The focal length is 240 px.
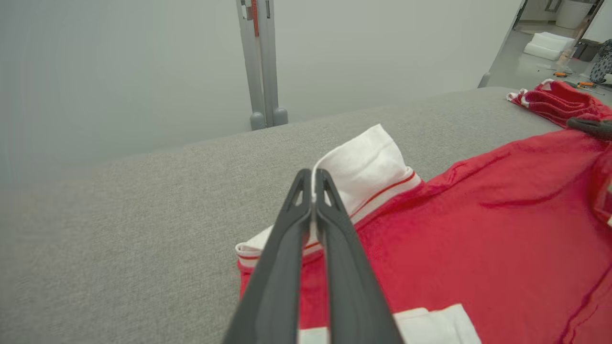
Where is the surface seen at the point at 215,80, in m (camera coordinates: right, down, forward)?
(-0.216, -0.202, 0.558)

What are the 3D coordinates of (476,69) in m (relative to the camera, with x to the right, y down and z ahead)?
(0.707, -0.392, 0.942)

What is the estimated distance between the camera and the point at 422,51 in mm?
766

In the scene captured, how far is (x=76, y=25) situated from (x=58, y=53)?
0.212 ft

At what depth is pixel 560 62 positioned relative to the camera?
2167mm

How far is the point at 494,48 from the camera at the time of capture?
901mm

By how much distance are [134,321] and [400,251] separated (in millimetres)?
203

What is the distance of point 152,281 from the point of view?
0.174 metres

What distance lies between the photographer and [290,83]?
64.4 cm

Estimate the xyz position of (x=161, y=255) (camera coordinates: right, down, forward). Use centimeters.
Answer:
(-11.9, 7.6, 19.0)

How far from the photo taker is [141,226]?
212 millimetres

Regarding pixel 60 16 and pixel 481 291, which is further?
pixel 60 16

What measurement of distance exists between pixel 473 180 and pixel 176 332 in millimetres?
301

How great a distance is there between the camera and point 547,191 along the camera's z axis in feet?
0.766

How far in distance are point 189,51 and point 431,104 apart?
514 mm

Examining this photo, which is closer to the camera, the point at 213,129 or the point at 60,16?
the point at 60,16

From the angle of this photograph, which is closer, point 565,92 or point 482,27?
point 565,92

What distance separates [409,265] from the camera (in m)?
0.184

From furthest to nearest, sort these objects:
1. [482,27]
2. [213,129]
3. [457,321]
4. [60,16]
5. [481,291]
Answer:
[482,27] → [213,129] → [60,16] → [481,291] → [457,321]

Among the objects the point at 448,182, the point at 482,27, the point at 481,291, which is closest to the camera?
the point at 481,291

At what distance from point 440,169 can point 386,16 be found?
55.2cm

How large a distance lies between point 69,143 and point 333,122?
590 millimetres

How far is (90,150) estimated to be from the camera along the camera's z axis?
52.7 cm
